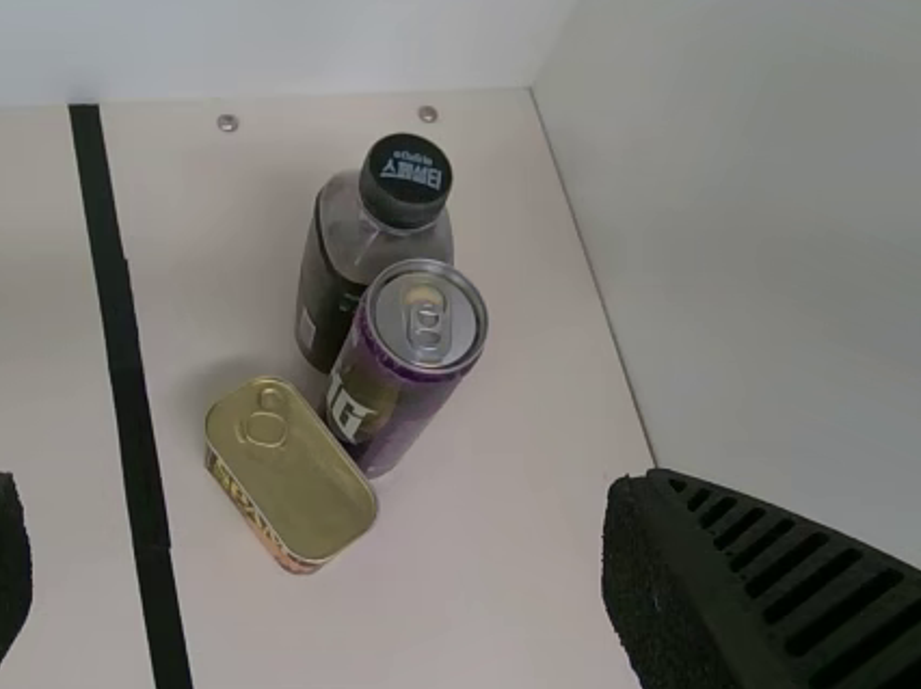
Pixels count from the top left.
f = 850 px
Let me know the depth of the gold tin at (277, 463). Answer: Somewhere near 44 centimetres.
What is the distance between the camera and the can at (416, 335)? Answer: It's 36 centimetres away.
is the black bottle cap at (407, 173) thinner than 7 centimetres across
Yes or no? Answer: yes
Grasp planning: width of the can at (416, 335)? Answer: 5 centimetres wide.
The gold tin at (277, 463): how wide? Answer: I'd estimate 6 centimetres.
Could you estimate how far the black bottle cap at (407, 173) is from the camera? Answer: That's 37 centimetres.
